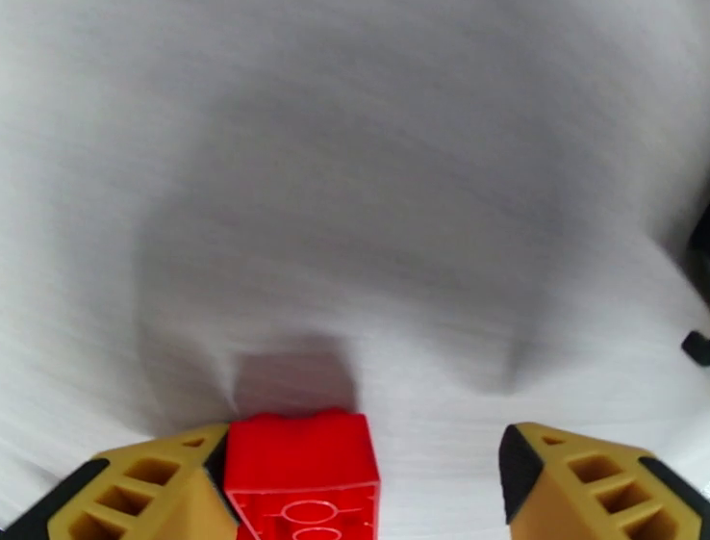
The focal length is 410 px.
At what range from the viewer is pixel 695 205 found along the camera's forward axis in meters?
0.079

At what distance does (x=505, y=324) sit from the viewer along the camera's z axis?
0.280ft

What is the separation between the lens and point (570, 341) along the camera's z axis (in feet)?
0.304

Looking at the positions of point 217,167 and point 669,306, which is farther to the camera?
point 669,306

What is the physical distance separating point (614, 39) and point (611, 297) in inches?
2.48

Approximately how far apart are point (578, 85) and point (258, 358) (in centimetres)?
8.3

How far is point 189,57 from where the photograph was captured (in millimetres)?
51

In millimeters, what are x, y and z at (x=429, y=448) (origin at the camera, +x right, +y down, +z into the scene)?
(21, 50, 104)

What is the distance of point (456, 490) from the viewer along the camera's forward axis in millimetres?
122

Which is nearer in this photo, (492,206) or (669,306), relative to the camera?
(492,206)

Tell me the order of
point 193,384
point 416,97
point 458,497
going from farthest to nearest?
point 458,497
point 193,384
point 416,97

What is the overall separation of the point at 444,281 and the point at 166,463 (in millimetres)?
69

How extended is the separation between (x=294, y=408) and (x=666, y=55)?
11.9 centimetres

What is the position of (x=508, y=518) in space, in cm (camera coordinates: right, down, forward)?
(3.8, 6.3, 8.2)

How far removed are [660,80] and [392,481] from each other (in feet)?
0.428

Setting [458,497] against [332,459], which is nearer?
[332,459]

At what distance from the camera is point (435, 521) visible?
134 mm

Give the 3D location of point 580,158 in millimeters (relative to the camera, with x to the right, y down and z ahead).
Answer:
(44, -22, 68)

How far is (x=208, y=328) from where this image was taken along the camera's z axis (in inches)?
2.95

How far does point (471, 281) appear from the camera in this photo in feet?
0.256

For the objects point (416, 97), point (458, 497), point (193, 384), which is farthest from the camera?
point (458, 497)

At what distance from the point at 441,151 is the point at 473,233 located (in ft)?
0.057

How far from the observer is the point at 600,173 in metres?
0.071
